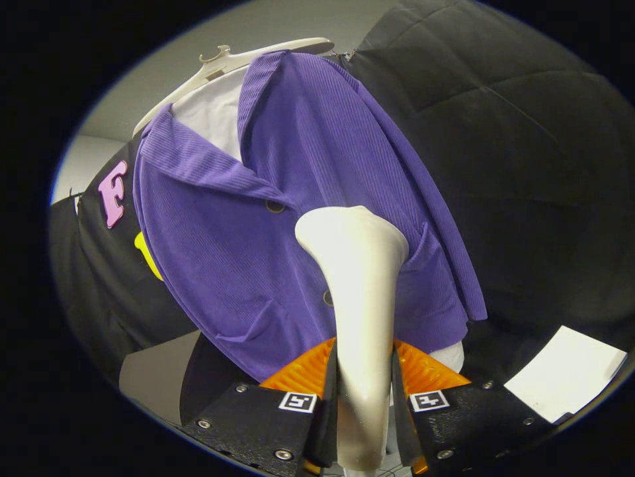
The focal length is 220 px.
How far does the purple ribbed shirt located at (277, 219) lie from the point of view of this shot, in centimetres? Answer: 21.4cm
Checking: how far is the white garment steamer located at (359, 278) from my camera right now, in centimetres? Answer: 12.0cm
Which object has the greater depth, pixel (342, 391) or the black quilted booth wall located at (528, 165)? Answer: the black quilted booth wall located at (528, 165)
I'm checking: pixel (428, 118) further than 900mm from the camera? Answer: no
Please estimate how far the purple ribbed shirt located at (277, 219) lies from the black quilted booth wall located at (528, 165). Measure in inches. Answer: 24.2in
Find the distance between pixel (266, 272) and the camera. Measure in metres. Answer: 0.230m
